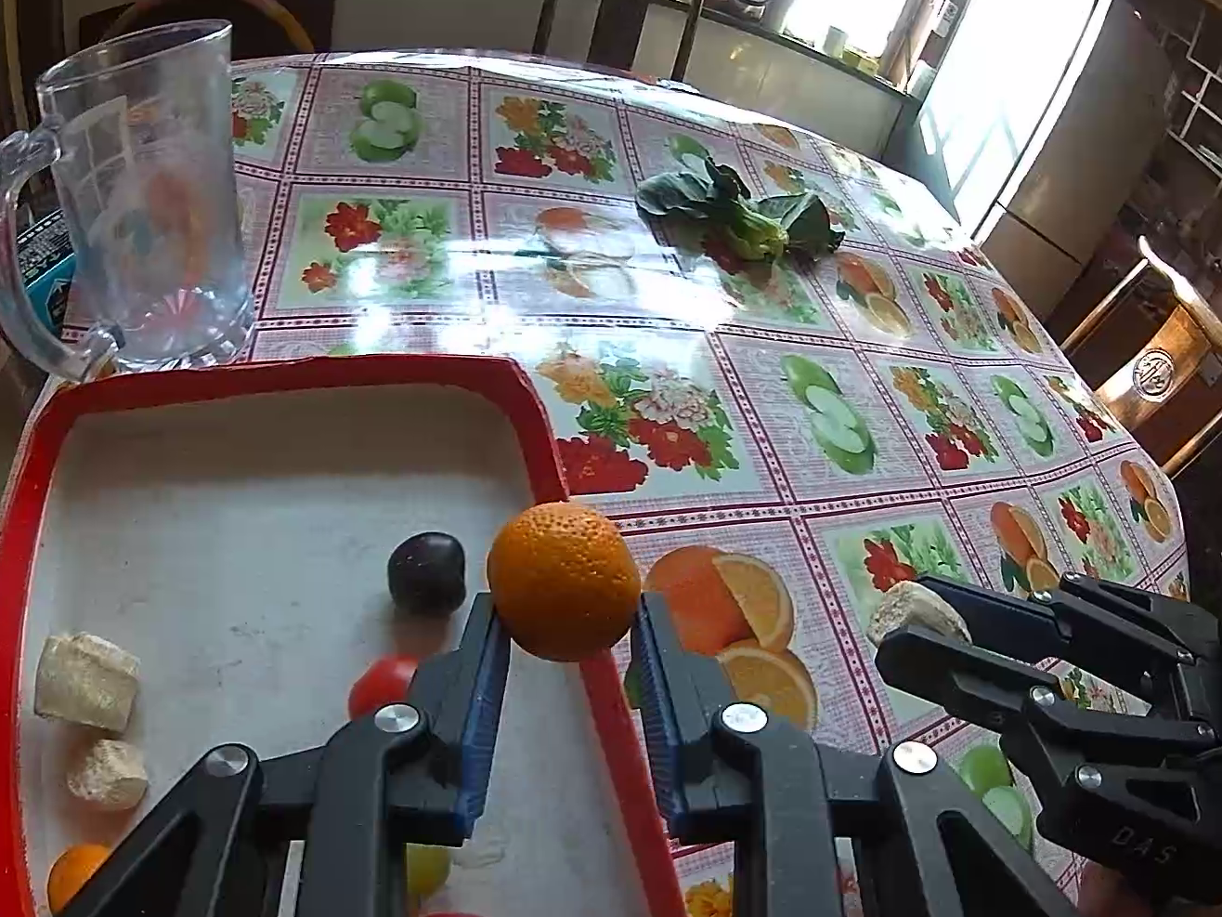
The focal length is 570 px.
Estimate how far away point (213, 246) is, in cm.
19.1
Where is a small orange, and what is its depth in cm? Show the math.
Location: (562, 572)
Endpoints: (525, 510), (599, 651)
Size in the image = √((599 - 525)² + (651 - 510)²) = 159 px
Physical size ≈ 3.2 cm
Distance from the camera = focal length × physical size / size in the image = 570 × 3.2 / 159 = 11.5 cm
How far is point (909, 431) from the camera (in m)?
0.32
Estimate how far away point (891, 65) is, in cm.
135.3
